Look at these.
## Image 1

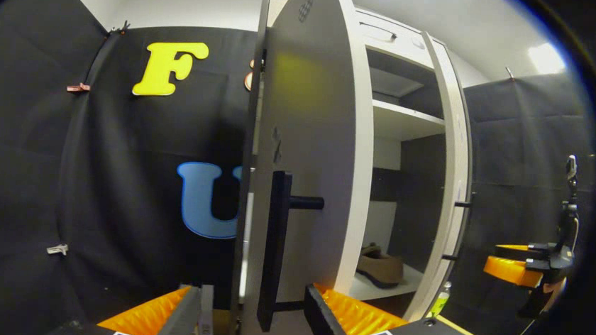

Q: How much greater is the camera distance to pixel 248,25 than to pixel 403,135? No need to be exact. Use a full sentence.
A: Along the optical axis, pixel 248,25 is offset behind pixel 403,135 by 12 in.
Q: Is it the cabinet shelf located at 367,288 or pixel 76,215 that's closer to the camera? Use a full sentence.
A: Between the cabinet shelf located at 367,288 and pixel 76,215, the one that comes first in depth is the cabinet shelf located at 367,288.
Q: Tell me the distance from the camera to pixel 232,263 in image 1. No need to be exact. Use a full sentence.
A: Pixel 232,263 in image 1 appears at a camera distance of 34 in.
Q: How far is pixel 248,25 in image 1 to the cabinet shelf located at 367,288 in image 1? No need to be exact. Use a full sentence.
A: A string stretched from pixel 248,25 in image 1 to the cabinet shelf located at 367,288 in image 1 would measure 53 in.
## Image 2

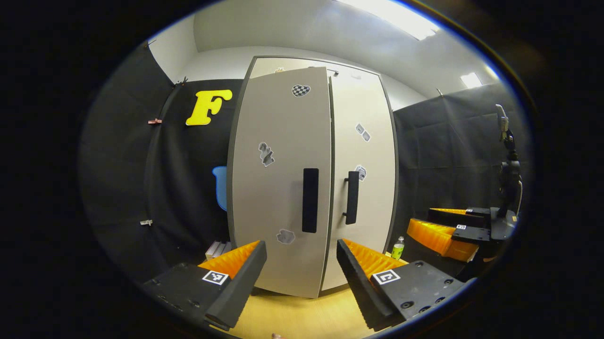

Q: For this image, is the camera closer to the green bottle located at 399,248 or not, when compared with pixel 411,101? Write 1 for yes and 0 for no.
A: 1
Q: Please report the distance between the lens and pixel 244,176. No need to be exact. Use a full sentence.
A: The photo places pixel 244,176 at a depth of 15 in.
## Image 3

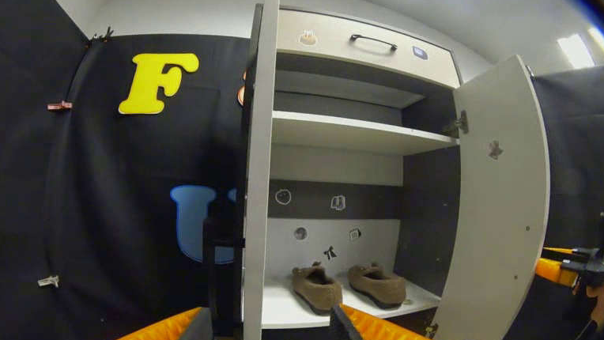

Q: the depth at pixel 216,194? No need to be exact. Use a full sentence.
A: Seen from the camera, pixel 216,194 lies at a depth of 36 in.
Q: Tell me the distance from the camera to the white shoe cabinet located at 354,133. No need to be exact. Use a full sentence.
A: Along the camera's viewing axis, the white shoe cabinet located at 354,133 is 23 in out.
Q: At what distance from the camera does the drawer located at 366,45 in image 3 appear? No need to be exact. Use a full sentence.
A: From the lens, the drawer located at 366,45 in image 3 is about 21 in away.
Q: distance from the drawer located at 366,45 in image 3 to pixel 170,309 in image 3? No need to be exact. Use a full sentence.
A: Going straight from the drawer located at 366,45 in image 3 to pixel 170,309 in image 3 covers 49 in.
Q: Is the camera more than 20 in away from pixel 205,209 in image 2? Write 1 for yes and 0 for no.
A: 1
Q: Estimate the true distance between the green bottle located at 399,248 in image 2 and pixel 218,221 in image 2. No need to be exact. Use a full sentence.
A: The green bottle located at 399,248 in image 2 and pixel 218,221 in image 2 sit about 44 in from each other.
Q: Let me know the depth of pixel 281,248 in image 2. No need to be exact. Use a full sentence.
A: The distance between the lens and pixel 281,248 in image 2 is 14 in.
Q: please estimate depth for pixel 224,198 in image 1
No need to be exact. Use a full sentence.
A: Relative to the camera, pixel 224,198 in image 1 sits at a depth of 34 in.
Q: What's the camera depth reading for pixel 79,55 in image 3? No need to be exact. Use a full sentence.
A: The estimated depth of pixel 79,55 in image 3 from the camera is 27 in.
